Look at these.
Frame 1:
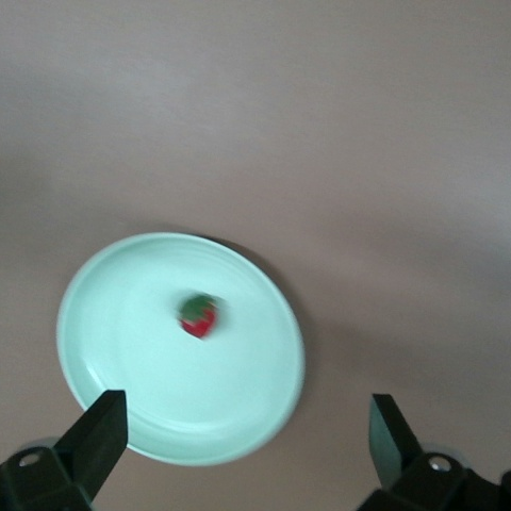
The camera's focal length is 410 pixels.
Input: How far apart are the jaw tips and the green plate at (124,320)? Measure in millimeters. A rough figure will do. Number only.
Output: 220
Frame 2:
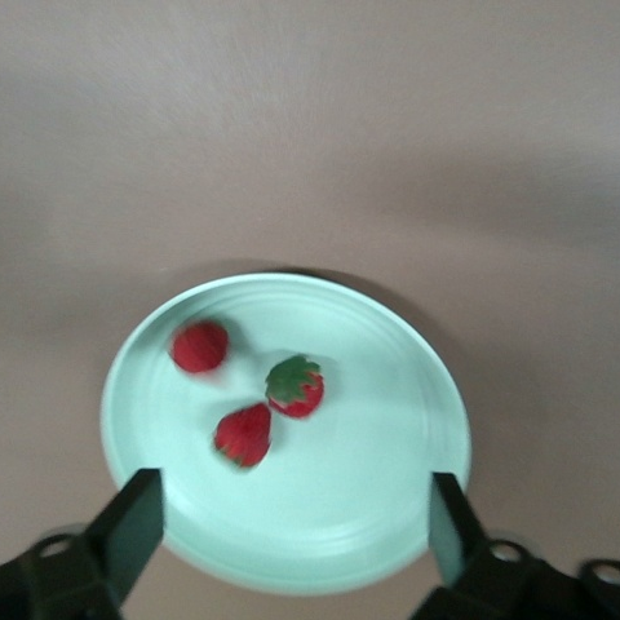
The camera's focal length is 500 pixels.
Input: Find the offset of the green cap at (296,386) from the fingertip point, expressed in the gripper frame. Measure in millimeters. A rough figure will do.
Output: left by 6, up by 18, forward by 91
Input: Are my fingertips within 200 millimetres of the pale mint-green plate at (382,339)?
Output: yes
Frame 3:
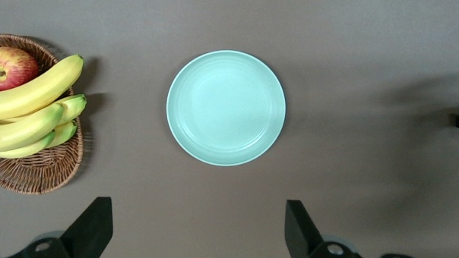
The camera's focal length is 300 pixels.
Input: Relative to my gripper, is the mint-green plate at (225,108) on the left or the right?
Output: right
